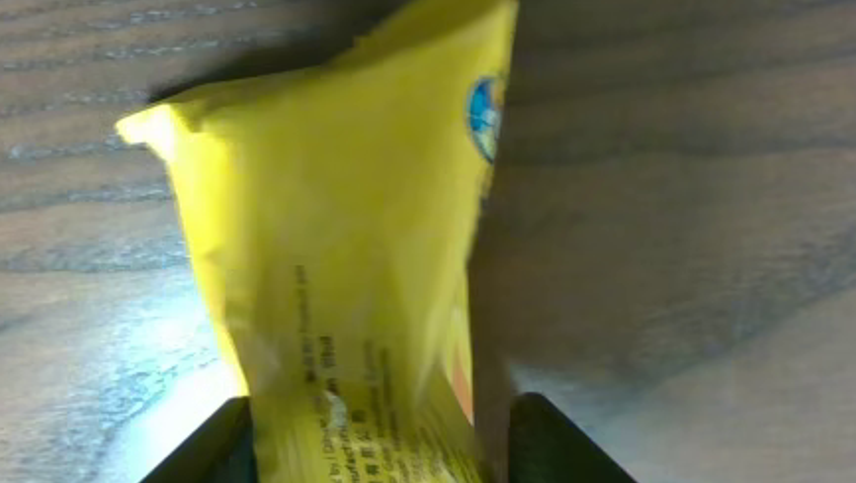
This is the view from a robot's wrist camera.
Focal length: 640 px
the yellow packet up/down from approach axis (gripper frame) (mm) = 41 up
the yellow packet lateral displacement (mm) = 6 to the left
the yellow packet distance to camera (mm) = 87
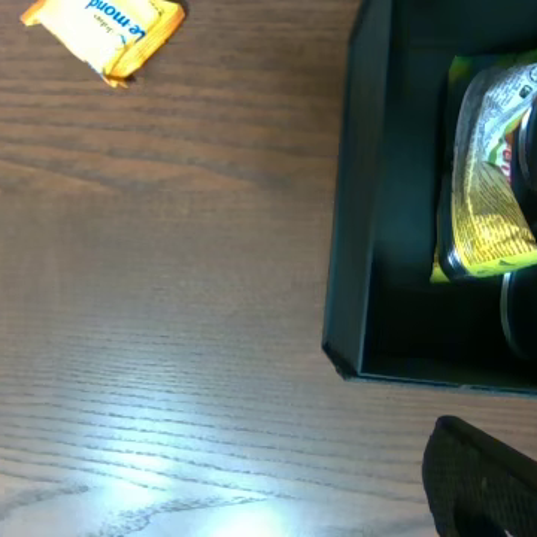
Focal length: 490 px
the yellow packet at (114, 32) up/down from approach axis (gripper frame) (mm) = 73 up
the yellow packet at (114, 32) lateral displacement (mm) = 47 to the left
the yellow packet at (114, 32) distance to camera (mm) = 270
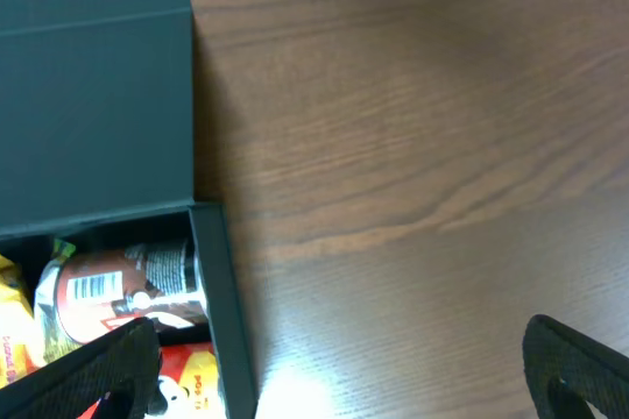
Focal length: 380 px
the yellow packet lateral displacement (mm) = 237 to the left
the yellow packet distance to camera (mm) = 265
